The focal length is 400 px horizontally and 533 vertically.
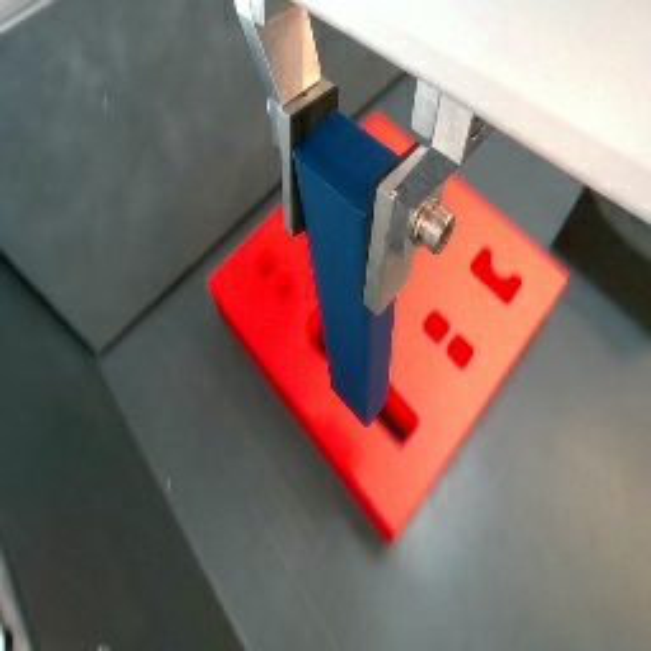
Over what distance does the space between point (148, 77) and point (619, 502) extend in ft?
1.645

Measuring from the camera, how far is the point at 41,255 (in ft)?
1.176

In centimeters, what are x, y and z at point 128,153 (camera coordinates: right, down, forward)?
(-18.1, -12.5, 37.8)

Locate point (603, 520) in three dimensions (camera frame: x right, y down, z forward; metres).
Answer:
(0.231, 0.116, 0.319)

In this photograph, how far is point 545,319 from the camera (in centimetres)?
38.3

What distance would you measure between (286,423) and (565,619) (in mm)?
246

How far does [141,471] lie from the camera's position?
1.113 feet

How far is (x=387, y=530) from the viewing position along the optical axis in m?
0.290

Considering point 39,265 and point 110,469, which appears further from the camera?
point 39,265

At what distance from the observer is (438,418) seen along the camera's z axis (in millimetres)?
306

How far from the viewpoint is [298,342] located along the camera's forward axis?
13.20 inches

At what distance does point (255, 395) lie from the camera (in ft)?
1.226

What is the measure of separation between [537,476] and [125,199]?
1.374 ft

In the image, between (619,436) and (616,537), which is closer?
(616,537)

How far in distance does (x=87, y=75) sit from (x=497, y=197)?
16.49 inches

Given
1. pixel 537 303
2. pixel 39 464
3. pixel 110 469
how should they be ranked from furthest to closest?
pixel 537 303
pixel 110 469
pixel 39 464

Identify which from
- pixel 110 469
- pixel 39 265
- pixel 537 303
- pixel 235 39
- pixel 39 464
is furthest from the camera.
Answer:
pixel 235 39

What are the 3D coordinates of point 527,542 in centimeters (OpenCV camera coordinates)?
(16.8, 12.9, 31.6)

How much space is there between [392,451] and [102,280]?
29.7 cm

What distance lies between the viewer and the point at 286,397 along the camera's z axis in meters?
0.339

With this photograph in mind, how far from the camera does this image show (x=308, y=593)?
0.312 metres

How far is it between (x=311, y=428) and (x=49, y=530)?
0.177 metres
